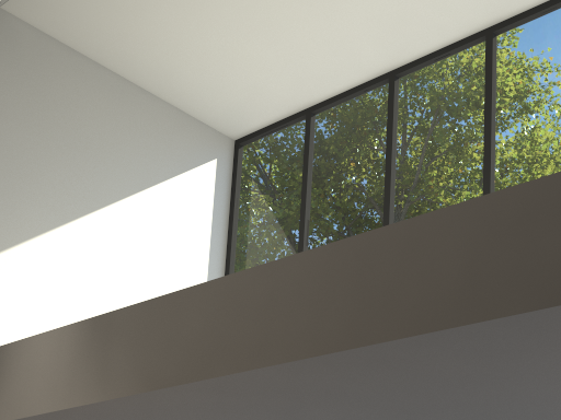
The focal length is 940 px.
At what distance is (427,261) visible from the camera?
370 centimetres

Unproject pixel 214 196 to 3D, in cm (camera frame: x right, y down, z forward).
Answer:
(-57, -10, 847)

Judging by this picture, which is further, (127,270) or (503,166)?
(127,270)

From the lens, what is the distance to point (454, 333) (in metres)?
3.55

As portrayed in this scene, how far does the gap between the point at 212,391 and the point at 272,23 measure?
3.50m

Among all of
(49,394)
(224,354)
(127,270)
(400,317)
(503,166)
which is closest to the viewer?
(400,317)

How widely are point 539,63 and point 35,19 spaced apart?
143 inches

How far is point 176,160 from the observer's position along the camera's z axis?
827 cm

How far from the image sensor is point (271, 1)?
7.10 meters

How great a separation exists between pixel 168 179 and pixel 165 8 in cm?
145

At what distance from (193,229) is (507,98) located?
111 inches

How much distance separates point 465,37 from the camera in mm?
7275

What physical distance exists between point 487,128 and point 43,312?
339 cm

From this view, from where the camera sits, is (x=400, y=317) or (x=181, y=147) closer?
(x=400, y=317)

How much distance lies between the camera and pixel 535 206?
344 centimetres

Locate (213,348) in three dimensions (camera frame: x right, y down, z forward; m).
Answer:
(-0.32, 0.64, 4.43)

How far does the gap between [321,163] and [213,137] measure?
1179mm

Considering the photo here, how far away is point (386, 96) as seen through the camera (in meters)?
7.69

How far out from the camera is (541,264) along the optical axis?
3.33m

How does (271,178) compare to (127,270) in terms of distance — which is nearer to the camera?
(127,270)

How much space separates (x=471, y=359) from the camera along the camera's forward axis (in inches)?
151

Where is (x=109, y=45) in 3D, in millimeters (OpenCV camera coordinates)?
(-1286, -1194, 7713)

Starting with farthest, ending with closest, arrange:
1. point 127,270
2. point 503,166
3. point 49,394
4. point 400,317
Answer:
point 127,270 > point 503,166 > point 49,394 > point 400,317
